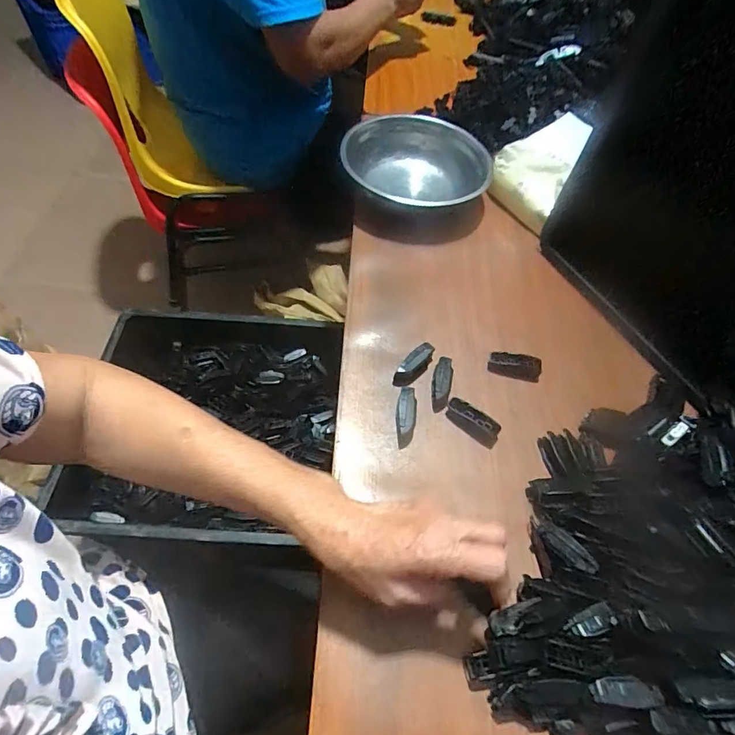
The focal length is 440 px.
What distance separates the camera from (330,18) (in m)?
0.745

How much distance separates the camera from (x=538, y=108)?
2.467 ft

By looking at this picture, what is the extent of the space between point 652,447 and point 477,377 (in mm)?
180

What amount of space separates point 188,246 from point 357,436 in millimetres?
801

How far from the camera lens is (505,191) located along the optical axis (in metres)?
0.644

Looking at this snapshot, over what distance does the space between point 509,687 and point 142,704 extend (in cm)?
26.1

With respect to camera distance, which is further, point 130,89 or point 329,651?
point 130,89

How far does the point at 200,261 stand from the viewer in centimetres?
107.6

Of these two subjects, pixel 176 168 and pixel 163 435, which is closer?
pixel 163 435

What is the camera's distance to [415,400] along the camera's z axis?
44.6 centimetres

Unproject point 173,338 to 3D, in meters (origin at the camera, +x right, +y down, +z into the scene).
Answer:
(-0.399, -0.059, 0.906)

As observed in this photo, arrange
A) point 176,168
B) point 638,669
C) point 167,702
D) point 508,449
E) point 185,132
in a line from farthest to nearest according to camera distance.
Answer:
point 176,168 > point 185,132 > point 508,449 > point 167,702 > point 638,669

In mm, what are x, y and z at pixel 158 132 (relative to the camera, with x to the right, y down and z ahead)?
(-496, -558, 1050)

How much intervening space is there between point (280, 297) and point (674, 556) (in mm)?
997

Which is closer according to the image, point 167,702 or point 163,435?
point 163,435

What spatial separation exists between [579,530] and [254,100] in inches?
37.11

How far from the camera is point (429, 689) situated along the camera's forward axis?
32.7 cm

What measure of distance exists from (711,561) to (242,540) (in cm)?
55.4

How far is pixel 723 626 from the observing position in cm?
31.8

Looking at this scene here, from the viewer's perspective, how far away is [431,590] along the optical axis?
0.300 m

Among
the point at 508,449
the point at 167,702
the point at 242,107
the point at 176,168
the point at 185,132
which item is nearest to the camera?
the point at 167,702

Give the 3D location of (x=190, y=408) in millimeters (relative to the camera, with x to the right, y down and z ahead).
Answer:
(-135, 31, 338)

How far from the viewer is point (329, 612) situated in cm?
34.5
